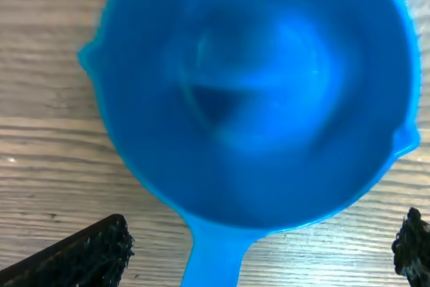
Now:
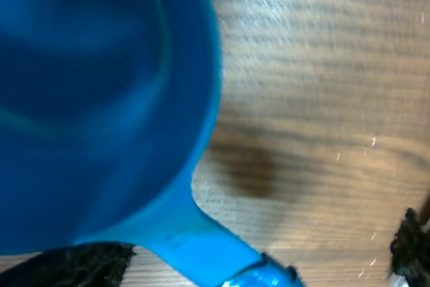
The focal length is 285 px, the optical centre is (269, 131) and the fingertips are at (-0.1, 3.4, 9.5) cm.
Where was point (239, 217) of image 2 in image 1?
[360, 221]
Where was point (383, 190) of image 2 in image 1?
out of view
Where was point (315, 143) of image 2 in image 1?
out of view
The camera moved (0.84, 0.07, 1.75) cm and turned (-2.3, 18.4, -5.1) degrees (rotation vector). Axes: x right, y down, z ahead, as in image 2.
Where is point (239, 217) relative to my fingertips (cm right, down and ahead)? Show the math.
Match in image 1: (360, 221)
Lens distortion: small
Corrected for the turn = (360, 221) rotated by (2.3, -18.4, 5.1) degrees = (258, 208)
Disparity in x = 258 - 239 = 19 px
Pixels from centre = 258 - 269 = -11 px
Depth = (focal length * move right - pixels from centre * move ahead) / disparity = (285 * 0.84 - (-11) * 1.75) / 19 = (239.4 - (-19.25)) / 19 = 258.65 / 19 = 13.6 cm
Right of the camera = (x - centre x) * depth / focal length = (239 - 269) * 13.6 / 285 = -1.4 cm
Down from the camera = (y - centre y) * depth / focal length = (217 - 131) * 13.6 / 285 = 4.1 cm
Offset = (right, down, depth) - fingertips = (-1.4, 4.1, 13.6) - (-0.1, 3.4, 9.5) = (-1.3, 0.7, 4.1) cm
Between the fingers? no
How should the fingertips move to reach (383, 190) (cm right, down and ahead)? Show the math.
Match in image 1: out of view, so can't triangulate
Depth: about 15.3 cm
Right of the camera = (x - centre x) * depth / focal length = (383 - 269) * 15.3 / 285 = 6.1 cm
Down from the camera = (y - centre y) * depth / focal length = (190 - 131) * 15.3 / 285 = 3.2 cm
Offset = (right, down, depth) - fingertips = (6.1, 3.2, 15.3) - (-0.1, 3.4, 9.5) = (6.2, -0.2, 5.8) cm
Between the fingers? no
